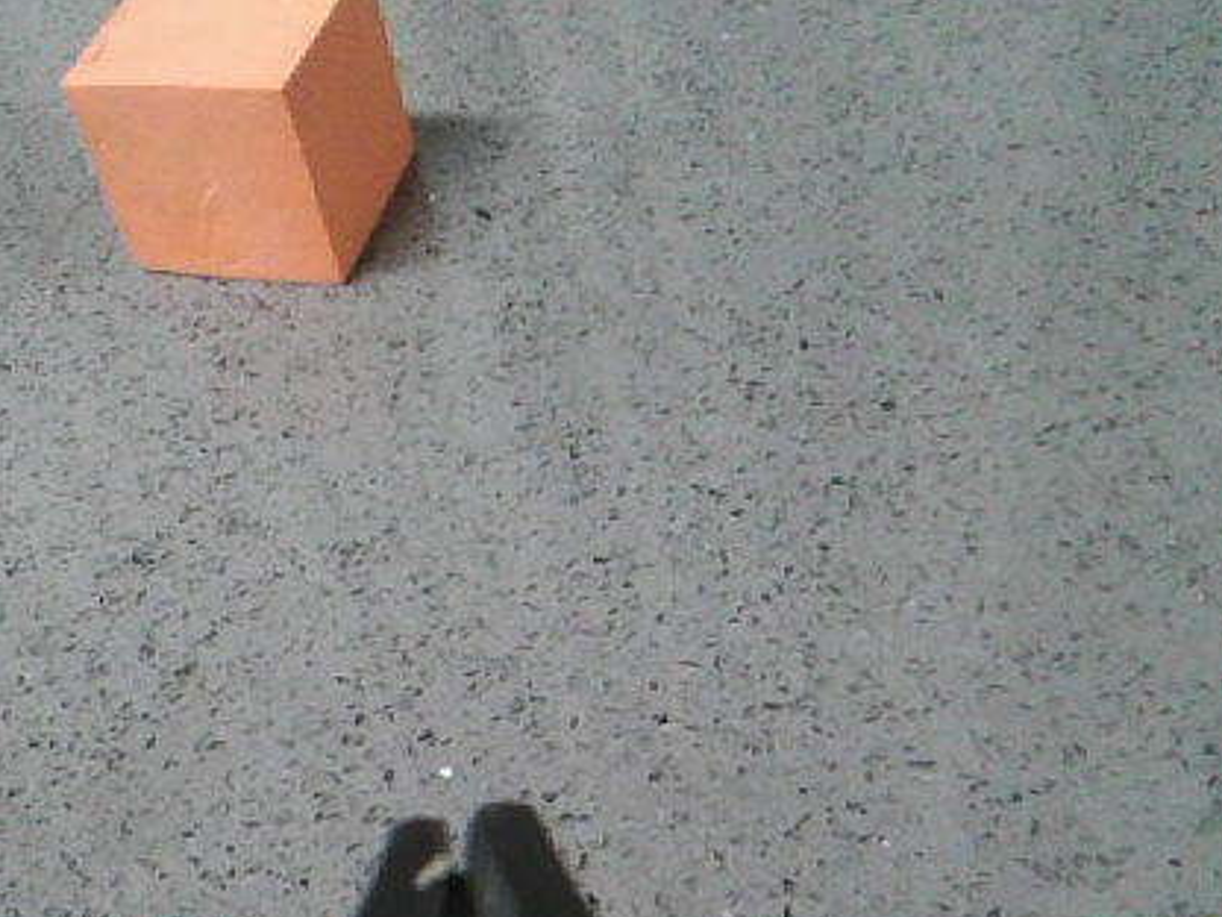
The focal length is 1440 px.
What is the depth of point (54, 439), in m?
0.361
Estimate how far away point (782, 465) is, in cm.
31.1
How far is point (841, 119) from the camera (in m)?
0.386
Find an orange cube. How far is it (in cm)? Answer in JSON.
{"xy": [236, 98], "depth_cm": 34.1}
